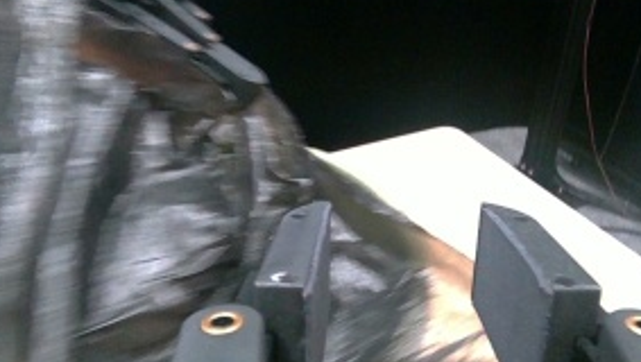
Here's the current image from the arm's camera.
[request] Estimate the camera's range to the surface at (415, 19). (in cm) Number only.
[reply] 132.8
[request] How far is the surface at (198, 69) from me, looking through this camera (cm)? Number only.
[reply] 30.4
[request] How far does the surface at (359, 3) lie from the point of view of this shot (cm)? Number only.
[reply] 124.8
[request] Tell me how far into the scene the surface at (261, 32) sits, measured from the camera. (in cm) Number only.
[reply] 119.1
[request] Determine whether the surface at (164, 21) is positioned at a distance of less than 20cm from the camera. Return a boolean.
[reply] false
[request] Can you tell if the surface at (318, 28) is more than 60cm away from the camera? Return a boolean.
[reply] true
